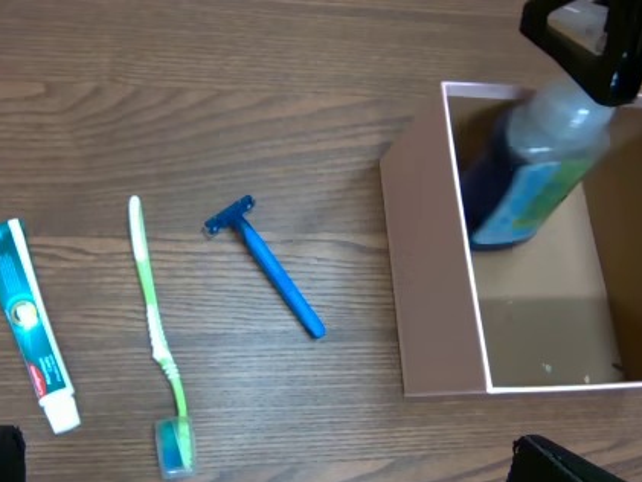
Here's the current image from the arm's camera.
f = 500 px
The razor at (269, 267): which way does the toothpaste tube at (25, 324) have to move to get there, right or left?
right
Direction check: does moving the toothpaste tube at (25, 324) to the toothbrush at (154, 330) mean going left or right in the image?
right
